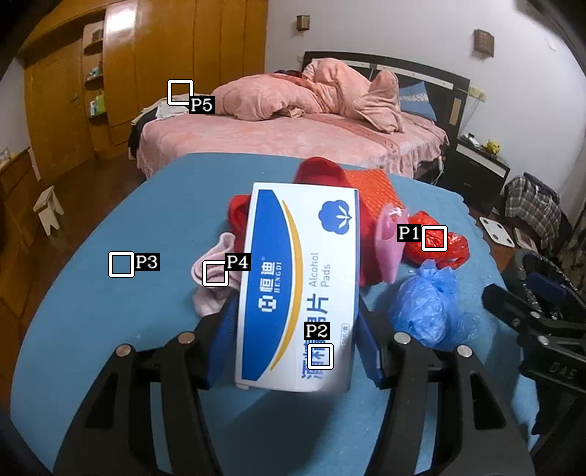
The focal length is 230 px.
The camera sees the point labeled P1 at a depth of 19.7 centimeters.
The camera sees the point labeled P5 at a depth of 215.1 centimeters.
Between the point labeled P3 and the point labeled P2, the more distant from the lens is the point labeled P3.
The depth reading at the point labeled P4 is 13.9 centimeters.
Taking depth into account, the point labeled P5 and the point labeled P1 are 316.4 centimeters apart.
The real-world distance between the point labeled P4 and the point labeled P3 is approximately 14.8 centimeters.
